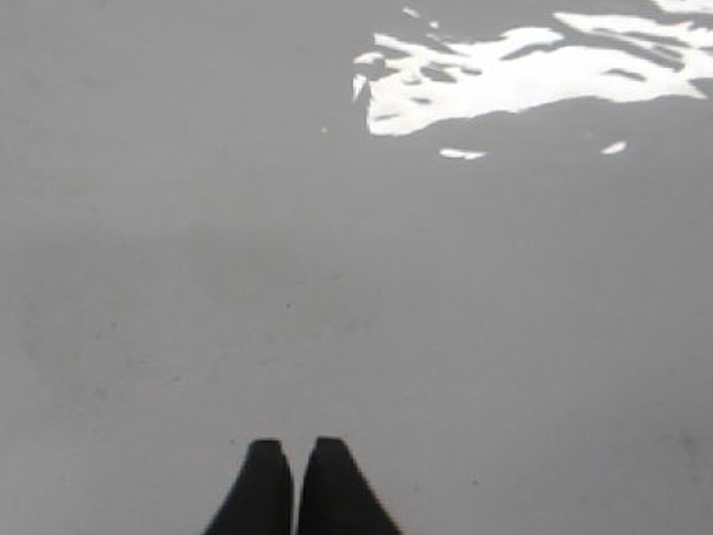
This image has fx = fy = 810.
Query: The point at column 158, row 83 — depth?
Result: 6.9 in
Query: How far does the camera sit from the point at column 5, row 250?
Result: 6.7 in
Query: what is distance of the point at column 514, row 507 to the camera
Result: 6.2 in
